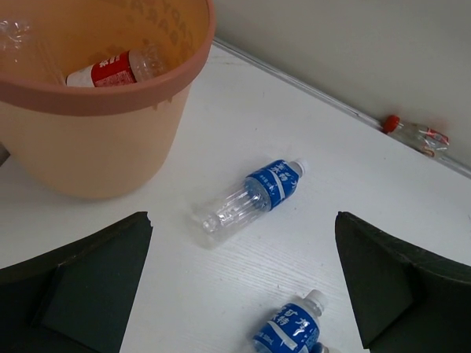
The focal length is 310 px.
- How far is the bin at <102, 109> in front of your fingers, counting only the gripper's forward direction?
A. 0.11 m
B. 0.24 m
C. 0.16 m
D. 0.35 m
- A.
- how far till the fingertips are even with the red-labelled bottle at <118, 68>
A. 0.52 m
B. 0.25 m
C. 0.12 m
- B.
- The bin at <102, 109> — left of the gripper or not?
A. Yes
B. No
- A.
- The red-labelled bottle at <118, 68> on the left side of the tool?
A. No
B. Yes
- B.
